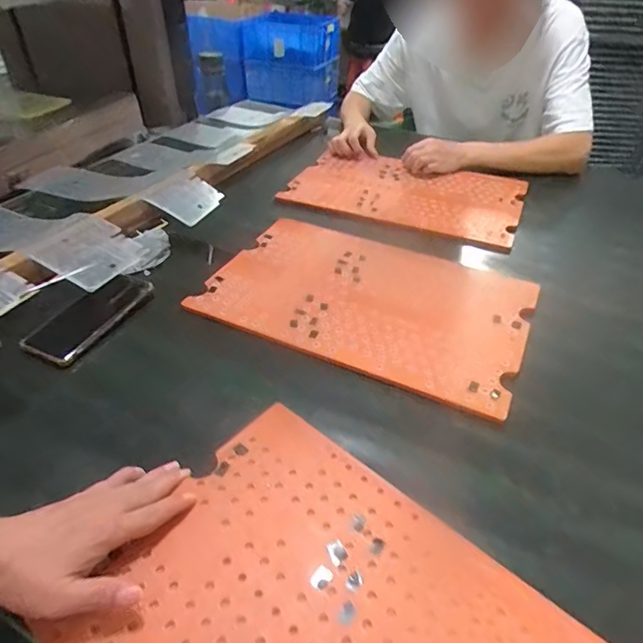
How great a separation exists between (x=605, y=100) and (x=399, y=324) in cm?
187.9

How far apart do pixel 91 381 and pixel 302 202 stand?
0.527m

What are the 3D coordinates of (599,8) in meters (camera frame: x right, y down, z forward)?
(0.969, -1.091, 1.698)

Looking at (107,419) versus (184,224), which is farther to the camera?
(184,224)

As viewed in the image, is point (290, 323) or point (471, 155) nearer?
point (290, 323)

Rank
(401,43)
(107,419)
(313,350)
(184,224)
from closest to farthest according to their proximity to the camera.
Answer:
(107,419), (313,350), (184,224), (401,43)

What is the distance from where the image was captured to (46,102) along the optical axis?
1153 millimetres

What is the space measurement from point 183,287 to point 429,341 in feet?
1.168

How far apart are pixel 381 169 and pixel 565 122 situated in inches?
15.56

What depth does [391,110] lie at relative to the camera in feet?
4.250

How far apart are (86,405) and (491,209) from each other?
737 mm

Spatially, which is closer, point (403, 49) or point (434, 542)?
point (434, 542)

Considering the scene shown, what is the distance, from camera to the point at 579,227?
0.874 metres

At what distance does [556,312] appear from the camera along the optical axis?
65.9cm

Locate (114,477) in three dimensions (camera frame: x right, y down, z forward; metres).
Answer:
(-0.190, 0.143, 0.445)

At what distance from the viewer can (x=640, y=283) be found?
2.446 feet

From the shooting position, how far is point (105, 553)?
37.2cm

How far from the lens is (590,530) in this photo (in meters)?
0.433

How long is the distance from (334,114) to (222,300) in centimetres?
83.0

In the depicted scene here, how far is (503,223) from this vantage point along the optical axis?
853 mm

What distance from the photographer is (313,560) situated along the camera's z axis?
1.325 feet

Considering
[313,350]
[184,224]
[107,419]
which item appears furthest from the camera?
[184,224]

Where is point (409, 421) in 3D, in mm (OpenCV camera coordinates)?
(93, 106, 517)
